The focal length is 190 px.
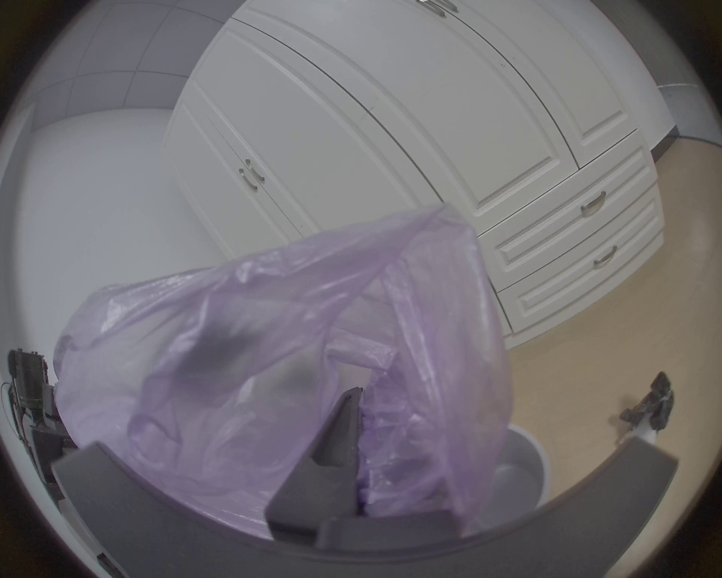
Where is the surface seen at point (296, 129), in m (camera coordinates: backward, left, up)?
(-0.457, 0.188, 0.473)

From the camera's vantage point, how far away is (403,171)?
1.471 ft

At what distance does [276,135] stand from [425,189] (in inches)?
18.93

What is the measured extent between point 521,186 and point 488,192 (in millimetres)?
92

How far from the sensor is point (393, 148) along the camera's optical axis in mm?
427

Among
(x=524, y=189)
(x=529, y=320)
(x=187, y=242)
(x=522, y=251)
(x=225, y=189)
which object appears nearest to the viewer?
(x=524, y=189)

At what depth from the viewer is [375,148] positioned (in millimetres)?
438

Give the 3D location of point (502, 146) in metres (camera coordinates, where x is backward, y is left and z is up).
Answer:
(-0.343, -0.351, 0.352)

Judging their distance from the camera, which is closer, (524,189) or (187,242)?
(524,189)

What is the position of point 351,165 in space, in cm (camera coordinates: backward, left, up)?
(-47.6, 2.5, 33.8)

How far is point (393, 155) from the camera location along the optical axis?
0.435 metres

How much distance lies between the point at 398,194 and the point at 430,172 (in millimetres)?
102

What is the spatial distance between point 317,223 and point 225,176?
1.458ft

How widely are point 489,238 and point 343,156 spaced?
17.80 inches

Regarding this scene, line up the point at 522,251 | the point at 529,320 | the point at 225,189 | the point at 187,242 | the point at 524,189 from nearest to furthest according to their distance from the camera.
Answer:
the point at 524,189
the point at 522,251
the point at 529,320
the point at 225,189
the point at 187,242

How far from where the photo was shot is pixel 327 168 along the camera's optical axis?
1.620ft

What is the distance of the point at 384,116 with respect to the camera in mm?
391

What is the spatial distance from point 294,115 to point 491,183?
0.580 metres

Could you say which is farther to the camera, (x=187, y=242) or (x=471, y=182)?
(x=187, y=242)

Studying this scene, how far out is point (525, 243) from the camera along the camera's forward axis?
422 millimetres

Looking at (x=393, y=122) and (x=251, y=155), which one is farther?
(x=251, y=155)

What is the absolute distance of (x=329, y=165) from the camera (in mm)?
490

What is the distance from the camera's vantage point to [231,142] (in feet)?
1.691
